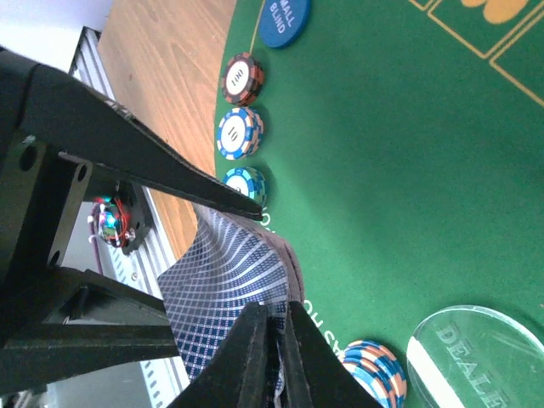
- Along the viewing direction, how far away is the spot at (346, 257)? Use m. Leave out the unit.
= 0.21
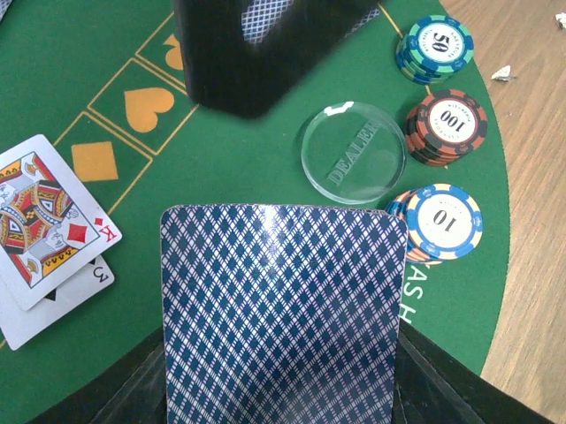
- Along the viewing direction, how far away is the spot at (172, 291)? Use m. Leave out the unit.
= 0.07
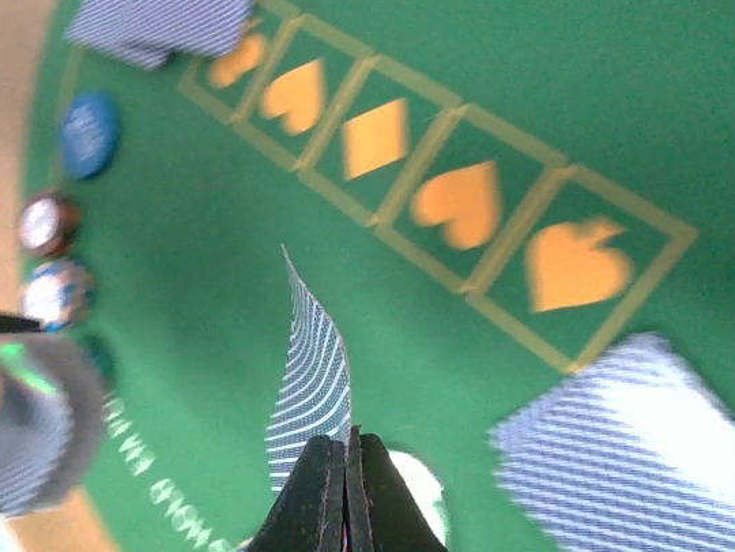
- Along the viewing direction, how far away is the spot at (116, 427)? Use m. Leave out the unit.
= 0.27
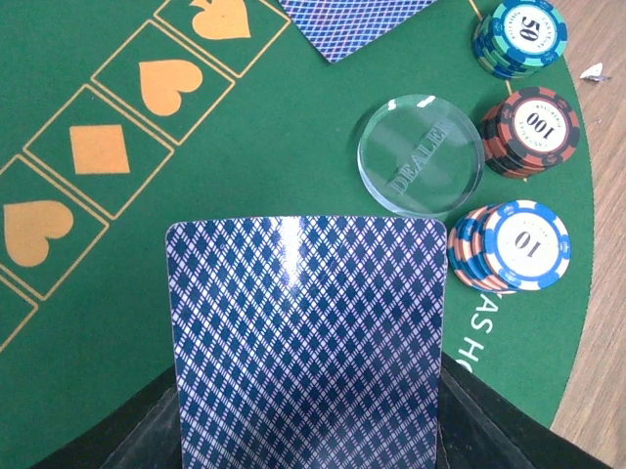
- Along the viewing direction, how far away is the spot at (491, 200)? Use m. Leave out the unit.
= 0.19
